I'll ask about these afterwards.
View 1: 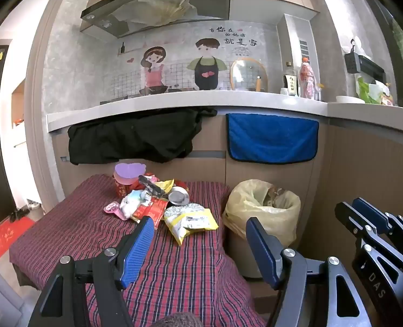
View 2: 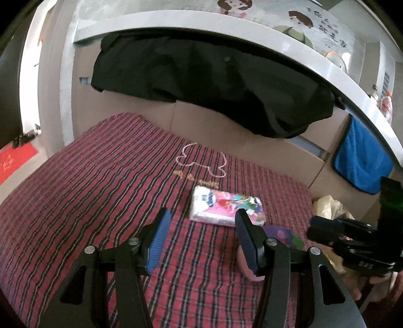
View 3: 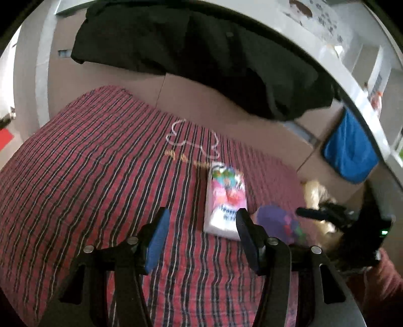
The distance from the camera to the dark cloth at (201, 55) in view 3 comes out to 24.2 cm.
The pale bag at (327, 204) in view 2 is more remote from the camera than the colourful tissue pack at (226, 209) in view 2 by 10.4 cm.
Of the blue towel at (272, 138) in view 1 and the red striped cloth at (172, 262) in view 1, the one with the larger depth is the blue towel.
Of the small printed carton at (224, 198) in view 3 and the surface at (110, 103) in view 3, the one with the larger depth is the surface at (110, 103) in view 3.
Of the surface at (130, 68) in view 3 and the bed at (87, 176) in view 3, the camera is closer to the bed at (87, 176) in view 3.
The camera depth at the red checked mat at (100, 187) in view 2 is 20.5 cm.
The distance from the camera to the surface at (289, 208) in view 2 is 28.5 cm.
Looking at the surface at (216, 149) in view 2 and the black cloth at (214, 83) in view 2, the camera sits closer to the black cloth at (214, 83) in view 2.
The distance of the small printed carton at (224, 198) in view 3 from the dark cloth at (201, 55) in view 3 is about 26.4 cm.
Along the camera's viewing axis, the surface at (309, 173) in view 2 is 36.2 cm out.
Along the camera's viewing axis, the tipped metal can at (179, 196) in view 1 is 42.2 cm out.
